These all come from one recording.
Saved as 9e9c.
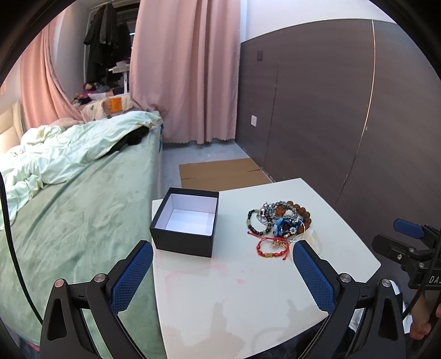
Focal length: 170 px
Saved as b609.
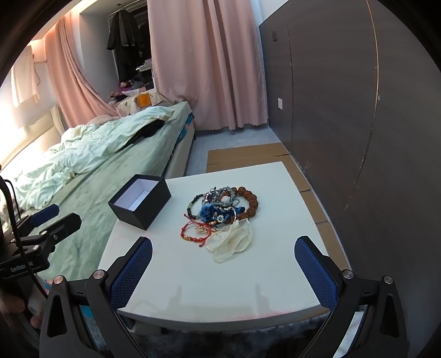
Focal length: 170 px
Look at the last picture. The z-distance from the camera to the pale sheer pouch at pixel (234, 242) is 26.9 centimetres.
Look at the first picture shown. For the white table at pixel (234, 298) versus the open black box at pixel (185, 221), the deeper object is the open black box.
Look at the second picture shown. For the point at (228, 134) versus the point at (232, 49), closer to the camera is the point at (232, 49).
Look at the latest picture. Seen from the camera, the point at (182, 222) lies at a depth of 33.1 centimetres.
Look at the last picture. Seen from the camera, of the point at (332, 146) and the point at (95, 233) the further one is the point at (332, 146).
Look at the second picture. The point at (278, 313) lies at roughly 17.1 centimetres from the camera.
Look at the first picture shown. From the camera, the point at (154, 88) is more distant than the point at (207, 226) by 89.0 centimetres.
